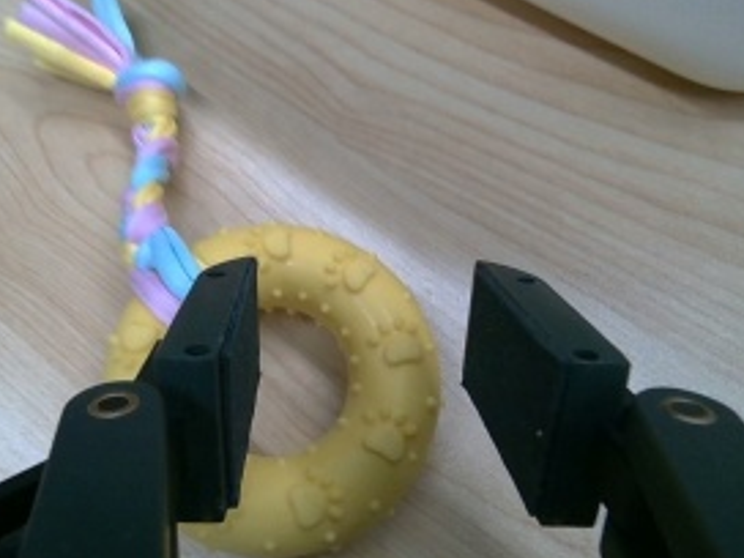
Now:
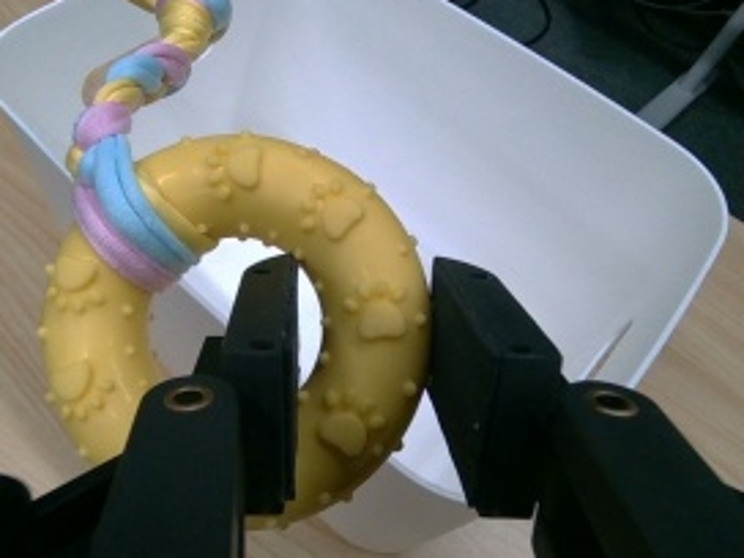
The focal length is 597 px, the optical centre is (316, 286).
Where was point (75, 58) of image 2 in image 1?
out of view
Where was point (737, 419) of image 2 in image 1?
out of view
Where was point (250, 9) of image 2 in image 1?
out of view
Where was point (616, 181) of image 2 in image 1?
out of view
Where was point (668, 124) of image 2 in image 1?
out of view
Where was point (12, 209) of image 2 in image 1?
out of view
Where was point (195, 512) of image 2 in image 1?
on the gripper
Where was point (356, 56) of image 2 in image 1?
out of view
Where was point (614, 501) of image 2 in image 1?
on the gripper
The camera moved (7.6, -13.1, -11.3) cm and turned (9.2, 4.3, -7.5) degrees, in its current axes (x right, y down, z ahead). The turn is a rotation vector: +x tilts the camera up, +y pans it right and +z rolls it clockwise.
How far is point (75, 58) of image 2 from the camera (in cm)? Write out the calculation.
Match in image 1: out of view, so can't triangulate
Depth ~ 26.3 cm
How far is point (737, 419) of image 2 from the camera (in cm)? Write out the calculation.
Match in image 1: out of view, so can't triangulate
Depth ~ 33.6 cm
